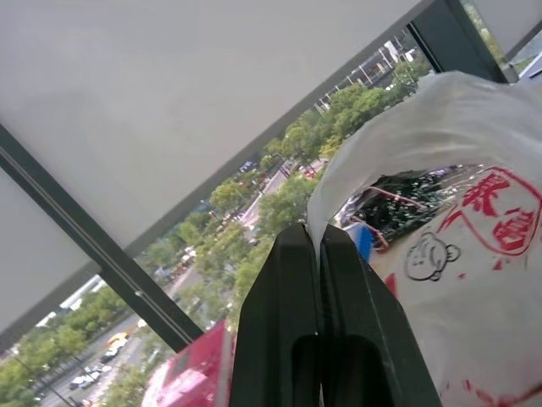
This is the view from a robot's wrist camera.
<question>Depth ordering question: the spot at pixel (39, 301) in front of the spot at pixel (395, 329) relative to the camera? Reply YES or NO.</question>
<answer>NO.</answer>
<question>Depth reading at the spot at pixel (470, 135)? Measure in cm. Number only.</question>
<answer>10.2</answer>
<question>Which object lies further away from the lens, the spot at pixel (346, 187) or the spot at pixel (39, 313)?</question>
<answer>spot at pixel (39, 313)</answer>
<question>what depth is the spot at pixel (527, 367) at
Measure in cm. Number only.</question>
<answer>13.3</answer>
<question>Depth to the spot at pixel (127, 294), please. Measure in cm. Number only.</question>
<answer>68.6</answer>
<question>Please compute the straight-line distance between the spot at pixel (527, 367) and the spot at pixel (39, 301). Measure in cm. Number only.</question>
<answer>74.1</answer>
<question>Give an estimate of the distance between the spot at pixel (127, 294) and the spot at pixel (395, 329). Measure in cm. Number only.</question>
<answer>71.9</answer>
